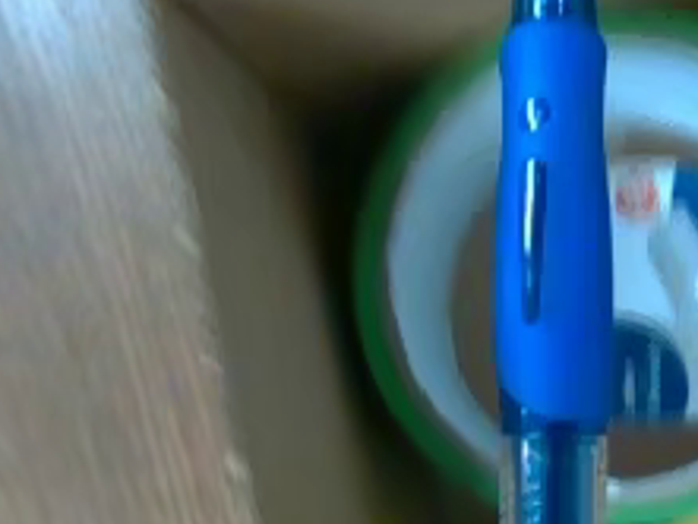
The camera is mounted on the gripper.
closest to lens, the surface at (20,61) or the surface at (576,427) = The surface at (576,427).
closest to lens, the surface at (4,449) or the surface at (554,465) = The surface at (554,465).
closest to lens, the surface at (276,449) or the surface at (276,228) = The surface at (276,449).
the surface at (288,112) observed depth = 19.1 cm.
